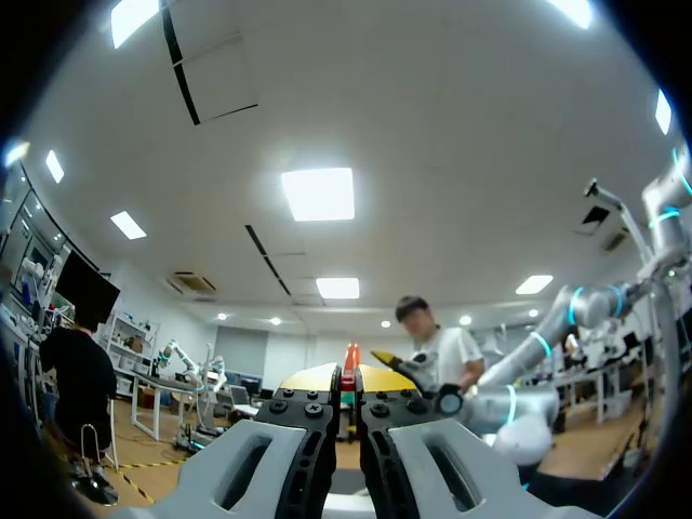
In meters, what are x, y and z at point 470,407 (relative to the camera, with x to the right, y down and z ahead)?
(0.204, 0.239, 0.300)

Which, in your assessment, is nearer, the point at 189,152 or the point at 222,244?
the point at 189,152

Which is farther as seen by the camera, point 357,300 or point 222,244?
point 357,300

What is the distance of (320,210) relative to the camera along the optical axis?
2115mm

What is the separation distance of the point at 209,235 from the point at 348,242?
1.75 meters

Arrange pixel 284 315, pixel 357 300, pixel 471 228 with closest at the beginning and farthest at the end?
pixel 471 228, pixel 357 300, pixel 284 315

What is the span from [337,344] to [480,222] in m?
4.29

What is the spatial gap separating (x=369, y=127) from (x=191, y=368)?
3.00 meters

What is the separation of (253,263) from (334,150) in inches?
80.09

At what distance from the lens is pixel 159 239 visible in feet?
7.97

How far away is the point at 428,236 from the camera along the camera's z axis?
2.47 meters

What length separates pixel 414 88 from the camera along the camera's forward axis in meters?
1.12

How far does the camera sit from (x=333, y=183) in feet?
6.06

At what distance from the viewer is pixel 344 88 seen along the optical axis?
3.789 ft

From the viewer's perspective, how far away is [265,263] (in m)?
2.99

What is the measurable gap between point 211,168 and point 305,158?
2.906ft

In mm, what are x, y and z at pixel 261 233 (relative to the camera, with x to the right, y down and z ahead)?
(-1023, -393, 2445)

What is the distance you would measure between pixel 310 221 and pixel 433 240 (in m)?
1.39

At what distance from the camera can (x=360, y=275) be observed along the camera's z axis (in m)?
3.23

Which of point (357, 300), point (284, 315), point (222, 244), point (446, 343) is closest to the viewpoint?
point (446, 343)

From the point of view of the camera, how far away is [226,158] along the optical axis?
61.88 inches

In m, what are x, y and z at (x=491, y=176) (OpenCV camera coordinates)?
(1.268, -0.824, 1.679)
